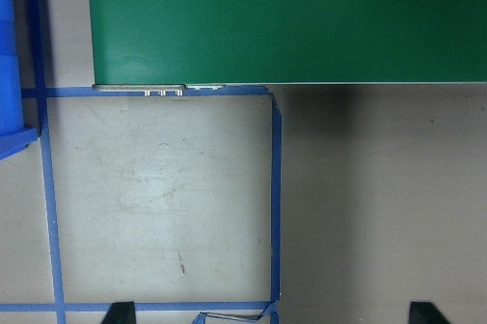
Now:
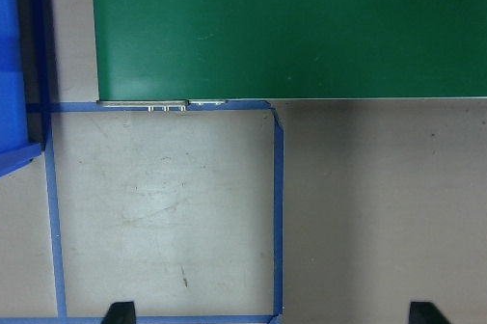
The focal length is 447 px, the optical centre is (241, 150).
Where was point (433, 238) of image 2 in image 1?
[431, 225]
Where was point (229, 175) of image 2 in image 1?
[227, 161]
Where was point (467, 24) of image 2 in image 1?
[467, 8]
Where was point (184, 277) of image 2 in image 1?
[181, 263]
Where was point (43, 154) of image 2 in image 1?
[39, 140]
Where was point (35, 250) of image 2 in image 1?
[31, 236]
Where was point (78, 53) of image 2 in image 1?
[74, 37]
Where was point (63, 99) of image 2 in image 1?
[58, 84]
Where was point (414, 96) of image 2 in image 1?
[413, 82]
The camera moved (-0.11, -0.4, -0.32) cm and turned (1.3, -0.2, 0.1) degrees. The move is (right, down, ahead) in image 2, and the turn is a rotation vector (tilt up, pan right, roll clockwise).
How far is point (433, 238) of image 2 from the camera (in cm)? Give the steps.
In image 1: (431, 225)
Lens distortion: small
Corrected for the turn = (431, 225) rotated by (-1.3, 0.2, -0.1) degrees = (434, 235)
Disparity in y = 235 - 238 = -3 px, too small to triangulate
Depth ~ 48.6 cm
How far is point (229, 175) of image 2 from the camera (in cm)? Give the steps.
In image 1: (227, 161)
Lens distortion: small
Corrected for the turn = (227, 161) rotated by (-1.3, 0.2, -0.1) degrees = (229, 171)
Disparity in y = 171 - 175 = -4 px, too small to triangulate
Depth ~ 47.3 cm
